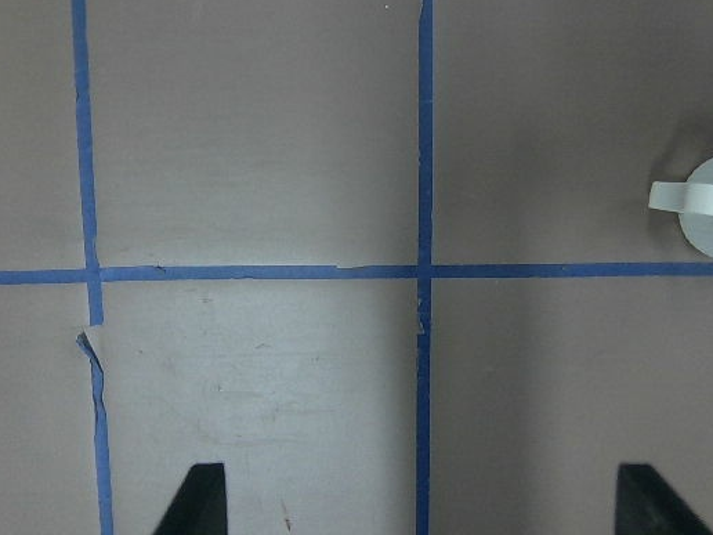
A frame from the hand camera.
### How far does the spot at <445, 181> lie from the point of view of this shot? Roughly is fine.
Around 46 centimetres

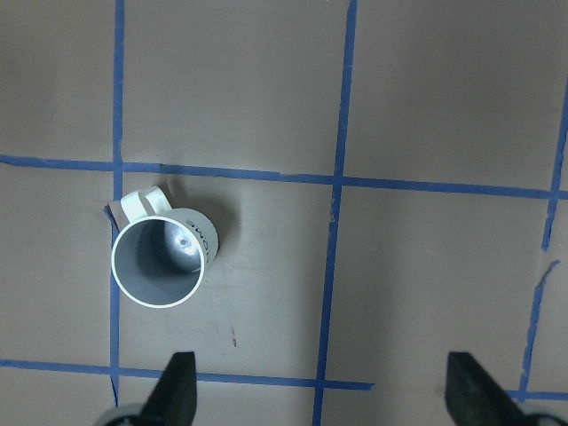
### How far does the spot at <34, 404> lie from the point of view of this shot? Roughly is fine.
Around 49 centimetres

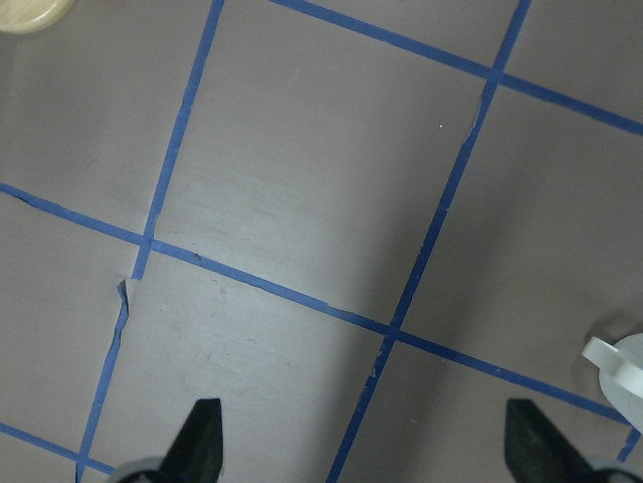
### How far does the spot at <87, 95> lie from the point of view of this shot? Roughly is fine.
Around 41 centimetres

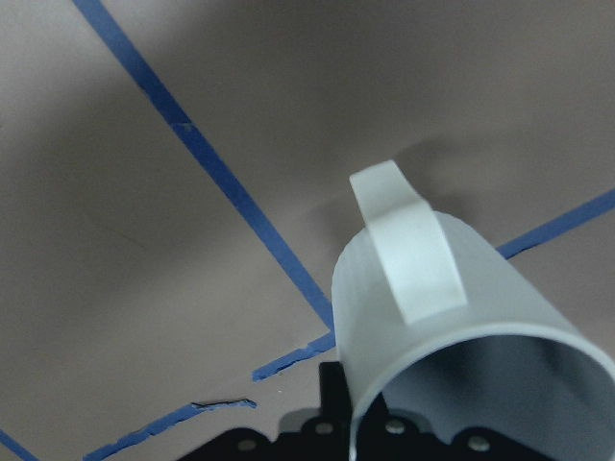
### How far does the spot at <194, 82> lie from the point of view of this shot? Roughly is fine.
Around 19 centimetres

